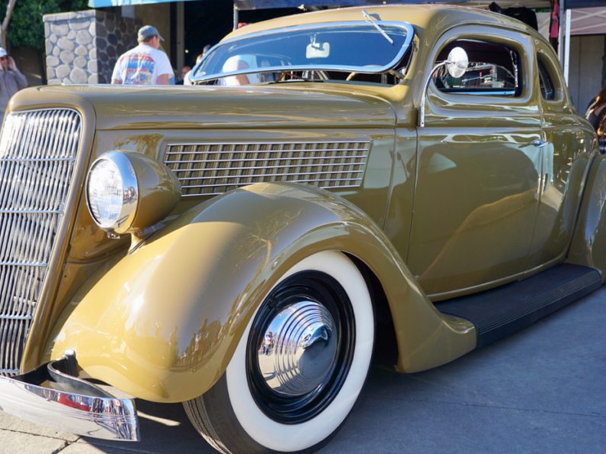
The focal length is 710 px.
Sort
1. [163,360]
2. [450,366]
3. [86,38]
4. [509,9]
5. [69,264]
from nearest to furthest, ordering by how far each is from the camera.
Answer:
1. [163,360]
2. [69,264]
3. [450,366]
4. [509,9]
5. [86,38]

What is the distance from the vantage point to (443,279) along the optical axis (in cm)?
338

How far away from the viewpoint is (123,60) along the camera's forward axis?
6.51 m

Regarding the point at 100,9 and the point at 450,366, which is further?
the point at 100,9

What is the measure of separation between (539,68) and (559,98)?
8.9 inches

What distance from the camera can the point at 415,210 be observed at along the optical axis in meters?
3.15

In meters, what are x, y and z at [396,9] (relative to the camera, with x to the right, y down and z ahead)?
(0.46, -1.07, 3.51)

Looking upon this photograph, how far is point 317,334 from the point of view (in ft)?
7.63

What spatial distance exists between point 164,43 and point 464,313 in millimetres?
13222

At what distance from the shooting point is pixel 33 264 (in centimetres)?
227

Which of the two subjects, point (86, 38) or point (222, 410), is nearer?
point (222, 410)

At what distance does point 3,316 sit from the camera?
227 centimetres

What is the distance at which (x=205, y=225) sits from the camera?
2100mm

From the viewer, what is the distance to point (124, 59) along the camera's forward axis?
6510 millimetres

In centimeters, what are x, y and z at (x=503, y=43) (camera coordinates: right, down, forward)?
(103, -95, 372)

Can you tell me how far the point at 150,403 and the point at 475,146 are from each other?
1.88 meters

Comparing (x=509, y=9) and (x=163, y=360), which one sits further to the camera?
(x=509, y=9)

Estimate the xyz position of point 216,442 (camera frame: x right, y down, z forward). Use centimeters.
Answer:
(-26, 66, 214)

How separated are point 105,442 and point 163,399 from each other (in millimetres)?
706

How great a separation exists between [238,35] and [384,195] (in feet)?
4.94

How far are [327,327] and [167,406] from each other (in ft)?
2.58

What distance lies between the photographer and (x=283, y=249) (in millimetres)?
2134

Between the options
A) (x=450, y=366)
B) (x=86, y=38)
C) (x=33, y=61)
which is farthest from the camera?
(x=33, y=61)
